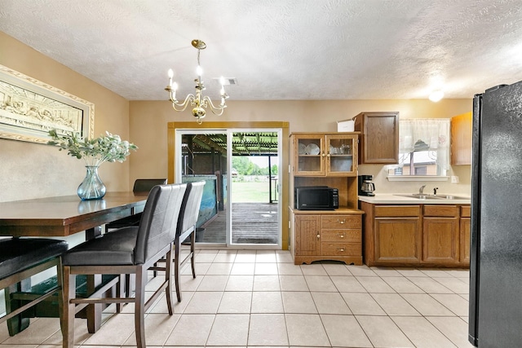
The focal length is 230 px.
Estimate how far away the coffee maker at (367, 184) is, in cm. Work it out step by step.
Edge pixels: (366, 174), (366, 196)
Real span ≈ 29.7 cm
Span in pixels = 196 − 174 = 22 px
Distance = focal length × real span ÷ span in pixels = 230 × 29.7 ÷ 22 = 310.5 cm
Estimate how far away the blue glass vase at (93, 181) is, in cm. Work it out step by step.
Edge pixels: (91, 165), (91, 200)
Real span ≈ 29.0 cm
Span in pixels = 200 − 165 = 35 px
Distance = focal length × real span ÷ span in pixels = 230 × 29.0 ÷ 35 = 190.6 cm
